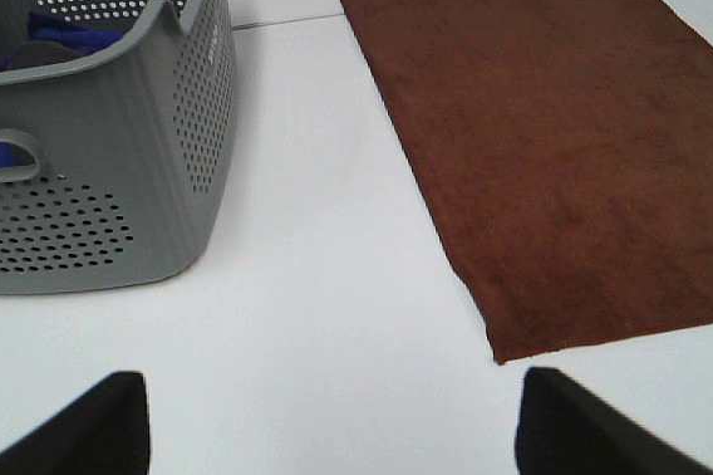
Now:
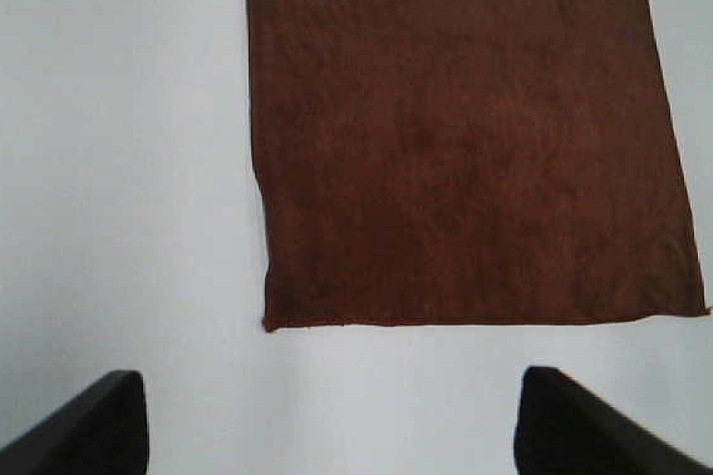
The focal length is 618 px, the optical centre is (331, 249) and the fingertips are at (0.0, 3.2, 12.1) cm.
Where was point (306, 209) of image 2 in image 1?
[499, 283]
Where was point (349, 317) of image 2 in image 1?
[561, 343]
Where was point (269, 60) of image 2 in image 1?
[442, 210]
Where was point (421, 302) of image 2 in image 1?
[620, 322]
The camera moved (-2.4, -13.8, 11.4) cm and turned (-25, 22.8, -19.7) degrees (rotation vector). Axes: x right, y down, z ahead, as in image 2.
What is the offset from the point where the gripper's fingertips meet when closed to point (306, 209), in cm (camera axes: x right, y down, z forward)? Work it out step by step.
Match in image 1: (499, 283)
Lens distortion: small
With the camera's turn undone = (499, 283) rotated by (25, -22.8, 19.7) degrees = (279, 21)
Disparity in y = 21 - 209 = -188 px
Pixels from centre = 21 - 249 = -228 px
Depth = (focal length * move down - pixels from centre * move ahead) / disparity = (618 * (-13.8) - (-228) * 11.4) / (-188) = (-8528.4 - (-2599.2)) / (-188) = -5929.2 / (-188) = 31.5 cm
Right of the camera = (x - centre x) * depth / focal length = (306 - 331) * 31.5 / 618 = -1.3 cm
Down from the camera = (y - centre y) * depth / focal length = (209 - 249) * 31.5 / 618 = -2.0 cm
Offset = (right, down, depth) - fingertips = (-1.3, -2.0, 31.5) - (0.0, 3.2, 12.1) = (-1.3, -5.2, 19.4) cm
Would closing now pinch that exact spot? no
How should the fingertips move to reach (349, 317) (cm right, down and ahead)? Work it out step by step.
Match in image 1: (561, 343)
Lens distortion: small
With the camera's turn undone = (561, 343) rotated by (25, -22.8, 19.7) degrees = (311, 100)
Disparity in y = 100 - 317 = -217 px
Pixels from centre = 100 - 249 = -149 px
Depth = (focal length * move down - pixels from centre * move ahead) / disparity = (618 * (-13.8) - (-149) * 11.4) / (-217) = (-8528.4 - (-1698.6)) / (-217) = -6829.8 / (-217) = 31.5 cm
Right of the camera = (x - centre x) * depth / focal length = (349 - 331) * 31.5 / 618 = 0.9 cm
Down from the camera = (y - centre y) * depth / focal length = (317 - 249) * 31.5 / 618 = 3.5 cm
Offset = (right, down, depth) - fingertips = (0.9, 3.5, 31.5) - (0.0, 3.2, 12.1) = (0.9, 0.3, 19.4) cm
Would closing now pinch that exact spot? no
